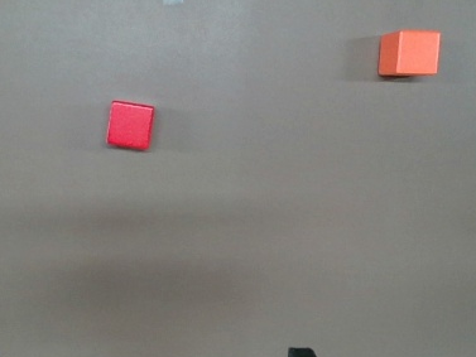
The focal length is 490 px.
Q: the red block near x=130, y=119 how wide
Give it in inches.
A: Roughly 2.0in
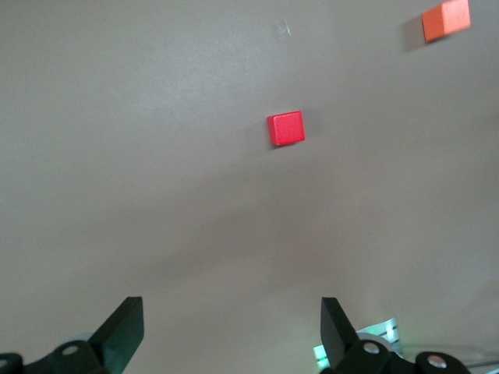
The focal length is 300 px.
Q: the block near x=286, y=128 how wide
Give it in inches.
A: Roughly 2.3in
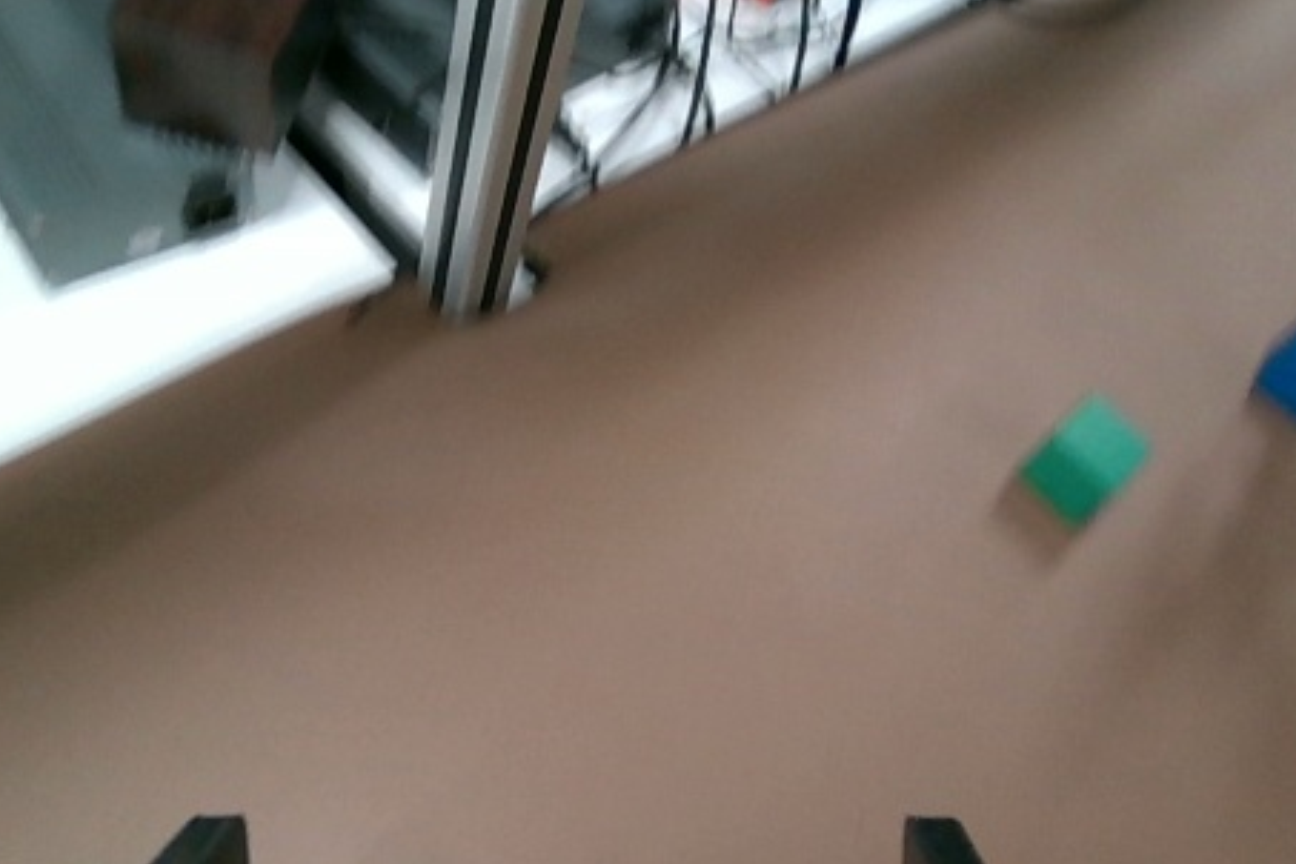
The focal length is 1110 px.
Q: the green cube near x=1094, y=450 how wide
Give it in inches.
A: Roughly 2.7in
